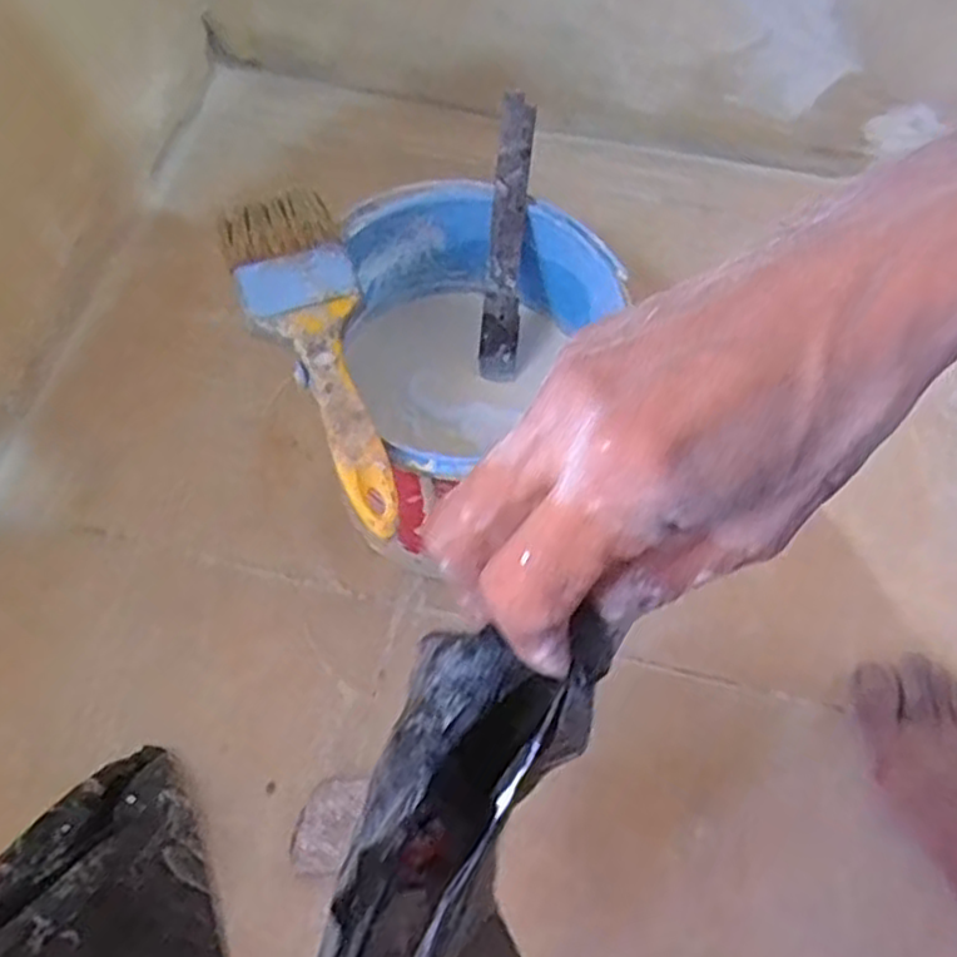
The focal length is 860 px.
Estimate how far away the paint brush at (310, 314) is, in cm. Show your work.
Edge pixels: (261, 199), (389, 541)
Physical size across the view: about 18.5 cm
Size in the image = sqrt((389 - 261)^2 + (541 - 199)^2) = 365 px
Distance = focal length * physical size / size in the image = 860 * 18.5 / 365 = 43.6 cm
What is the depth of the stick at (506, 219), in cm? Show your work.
Edge pixels: (519, 91), (495, 380)
Physical size across the view: about 17.2 cm
Size in the image = sqrt((519 - 495)^2 + (380 - 91)^2) = 290 px
Distance = focal length * physical size / size in the image = 860 * 17.2 / 290 = 51.0 cm
